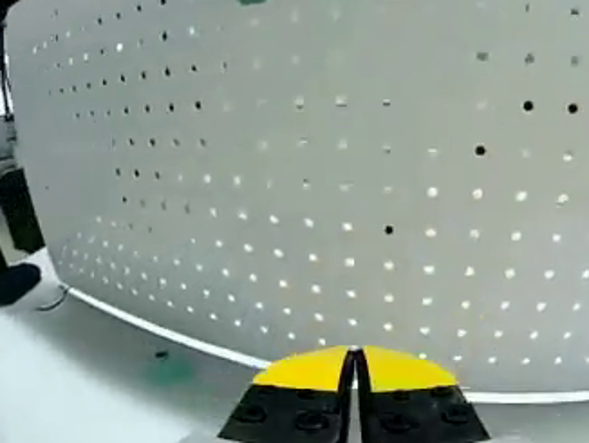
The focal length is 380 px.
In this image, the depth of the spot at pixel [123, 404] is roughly 0.293 m.
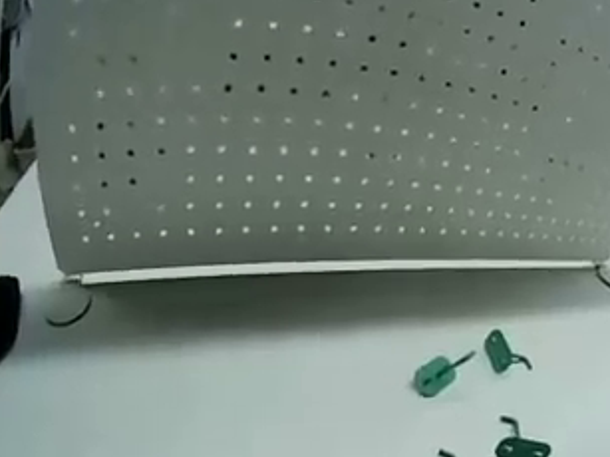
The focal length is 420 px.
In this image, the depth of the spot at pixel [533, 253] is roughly 0.480 m.
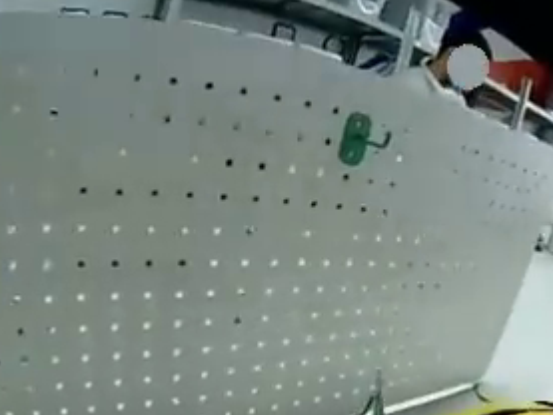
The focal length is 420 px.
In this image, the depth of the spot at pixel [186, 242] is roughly 0.310 m.
